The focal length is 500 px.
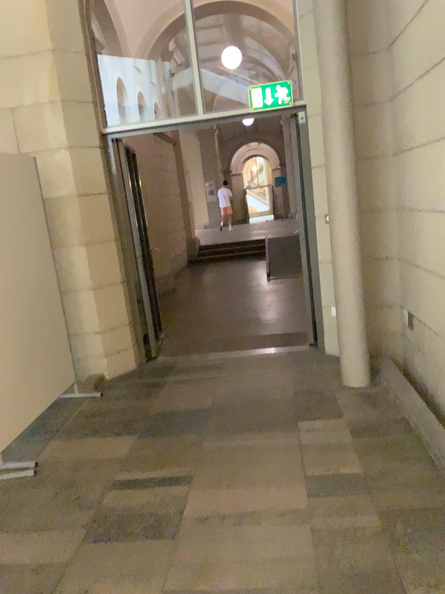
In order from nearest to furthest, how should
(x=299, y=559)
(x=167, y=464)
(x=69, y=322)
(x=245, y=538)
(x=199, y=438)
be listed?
(x=299, y=559), (x=245, y=538), (x=167, y=464), (x=199, y=438), (x=69, y=322)

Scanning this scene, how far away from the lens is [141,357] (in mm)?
4824

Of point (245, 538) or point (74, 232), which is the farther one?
point (74, 232)

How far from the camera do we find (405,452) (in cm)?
271

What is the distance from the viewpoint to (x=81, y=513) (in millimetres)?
2479

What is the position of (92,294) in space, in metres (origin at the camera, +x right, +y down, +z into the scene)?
(-1.15, 0.00, 4.34)

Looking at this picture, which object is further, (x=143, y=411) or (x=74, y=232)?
(x=74, y=232)

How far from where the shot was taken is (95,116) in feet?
13.9

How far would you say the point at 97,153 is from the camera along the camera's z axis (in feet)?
14.1

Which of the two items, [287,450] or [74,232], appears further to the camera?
[74,232]

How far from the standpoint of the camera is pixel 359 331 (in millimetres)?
3709

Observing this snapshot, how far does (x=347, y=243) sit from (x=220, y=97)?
181 cm

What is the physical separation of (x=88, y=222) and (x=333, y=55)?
2367mm

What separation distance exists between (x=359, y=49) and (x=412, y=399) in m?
2.76

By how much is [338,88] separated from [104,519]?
2952 millimetres

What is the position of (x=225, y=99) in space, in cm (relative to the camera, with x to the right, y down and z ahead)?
(1, -170, 430)

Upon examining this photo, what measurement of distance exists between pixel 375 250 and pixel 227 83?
1.96 metres

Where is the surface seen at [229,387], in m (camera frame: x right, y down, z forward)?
(0.05, 0.73, 3.92)

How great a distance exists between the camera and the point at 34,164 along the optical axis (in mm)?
4090

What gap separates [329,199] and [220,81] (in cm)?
173

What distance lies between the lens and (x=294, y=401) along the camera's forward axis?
139 inches

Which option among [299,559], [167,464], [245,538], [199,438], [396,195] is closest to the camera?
[299,559]

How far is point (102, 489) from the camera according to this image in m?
2.66
